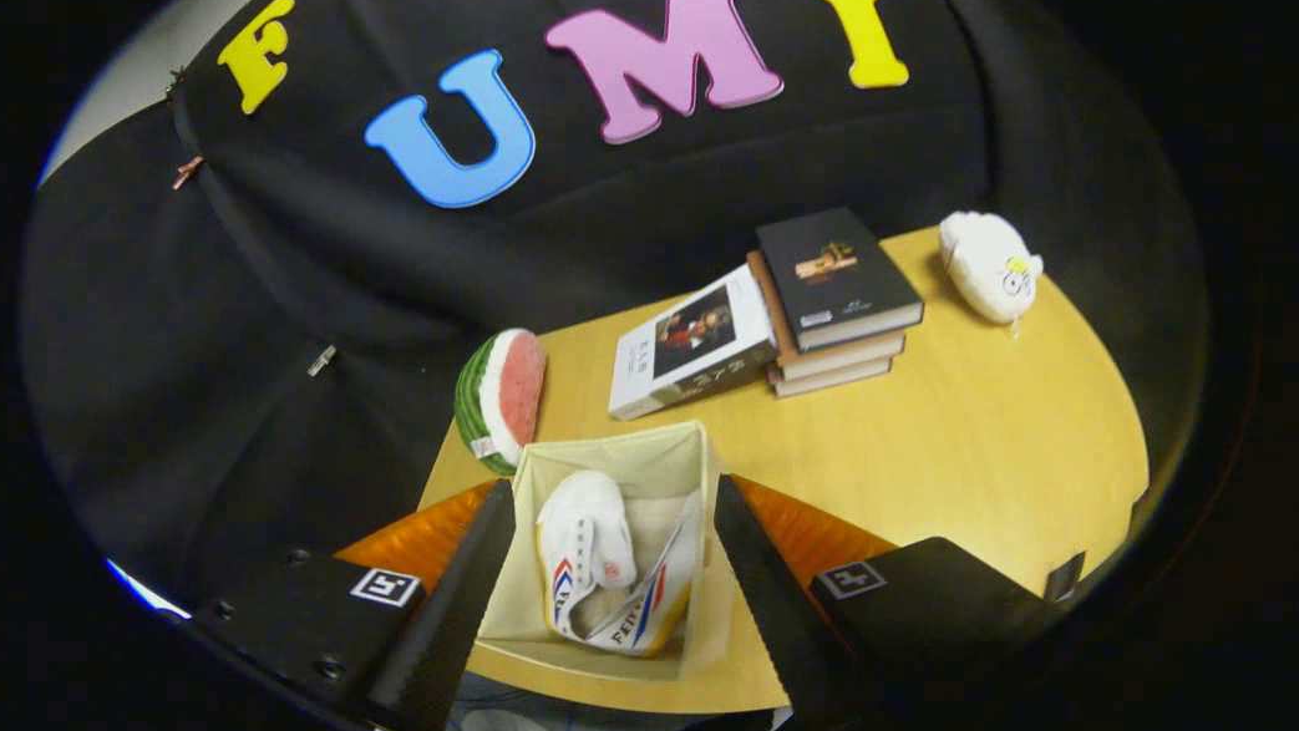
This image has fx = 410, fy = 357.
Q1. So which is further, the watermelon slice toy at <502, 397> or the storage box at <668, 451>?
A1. the watermelon slice toy

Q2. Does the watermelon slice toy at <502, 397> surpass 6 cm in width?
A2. yes

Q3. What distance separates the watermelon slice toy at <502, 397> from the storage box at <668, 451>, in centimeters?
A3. around 31.8 cm

